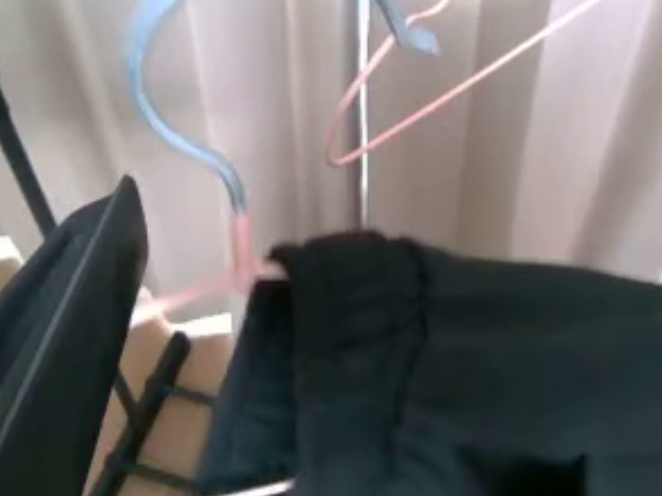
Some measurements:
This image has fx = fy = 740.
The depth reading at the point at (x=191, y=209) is 1.19 meters.
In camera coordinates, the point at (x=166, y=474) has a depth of 1.32 meters.
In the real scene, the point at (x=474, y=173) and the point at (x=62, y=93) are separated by 0.61 meters, point to point.
